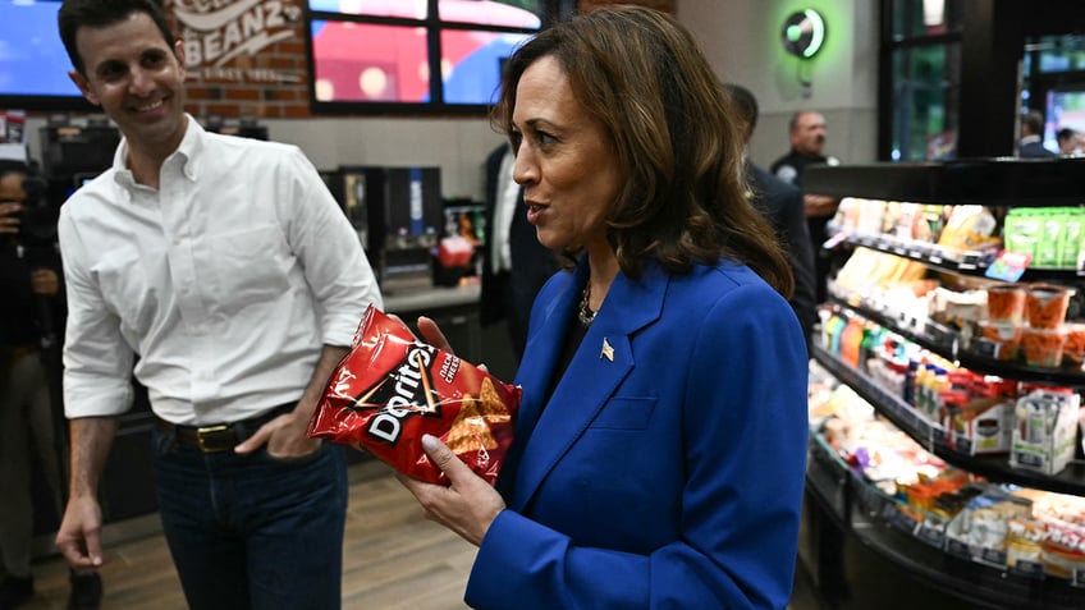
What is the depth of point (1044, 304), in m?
2.393
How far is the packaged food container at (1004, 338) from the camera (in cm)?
244.1
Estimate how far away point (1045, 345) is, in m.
2.378
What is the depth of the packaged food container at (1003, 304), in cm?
244.1
